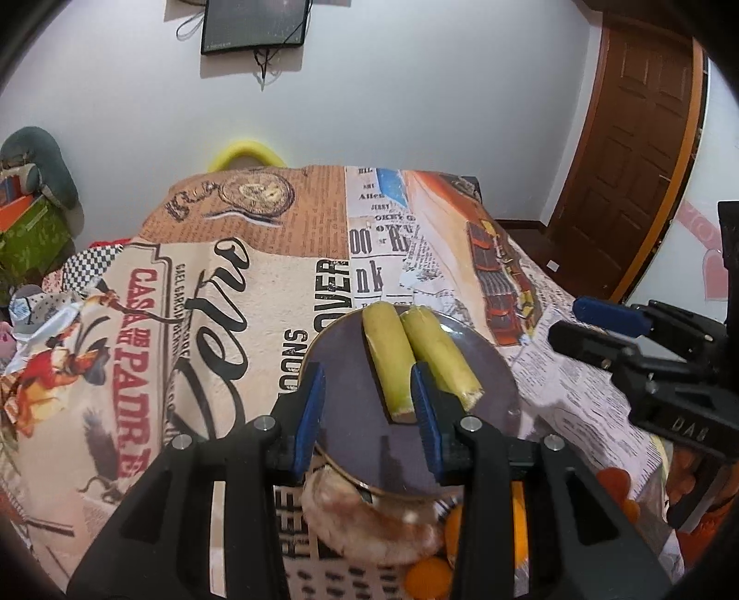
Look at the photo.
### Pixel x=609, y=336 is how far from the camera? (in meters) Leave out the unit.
0.102

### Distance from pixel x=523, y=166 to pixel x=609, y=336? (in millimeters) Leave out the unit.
1900

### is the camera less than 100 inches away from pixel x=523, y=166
yes

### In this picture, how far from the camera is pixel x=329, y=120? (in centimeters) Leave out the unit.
103.4

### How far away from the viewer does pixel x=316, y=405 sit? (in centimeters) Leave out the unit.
9.2

